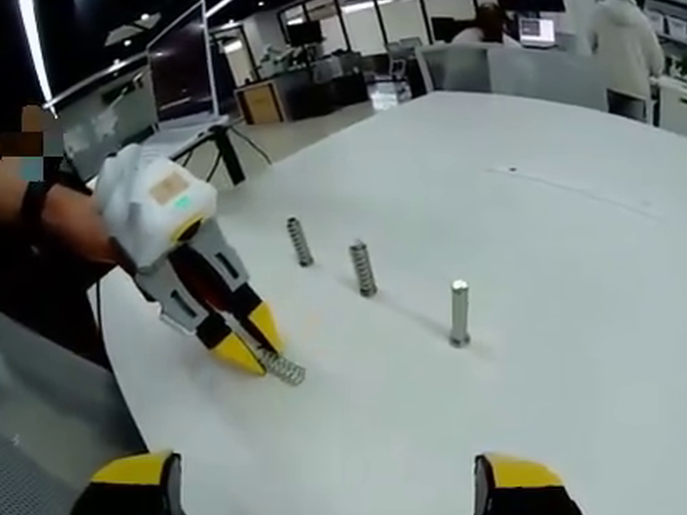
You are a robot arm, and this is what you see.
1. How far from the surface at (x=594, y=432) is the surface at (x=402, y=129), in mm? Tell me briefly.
The distance of the surface at (x=402, y=129) from the surface at (x=594, y=432) is about 740 millimeters.
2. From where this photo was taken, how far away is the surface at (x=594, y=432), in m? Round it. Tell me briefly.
The range from the camera to the surface at (x=594, y=432) is 0.17 meters.
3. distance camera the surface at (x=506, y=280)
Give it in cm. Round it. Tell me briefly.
Relative to the camera, the surface at (x=506, y=280) sits at a depth of 31 centimeters.
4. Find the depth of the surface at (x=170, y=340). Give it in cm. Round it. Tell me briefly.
The estimated depth of the surface at (x=170, y=340) from the camera is 35 centimeters.
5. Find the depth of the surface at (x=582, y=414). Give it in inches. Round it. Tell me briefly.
The surface at (x=582, y=414) sits 7 inches from the camera.
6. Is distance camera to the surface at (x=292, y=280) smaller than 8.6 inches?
no
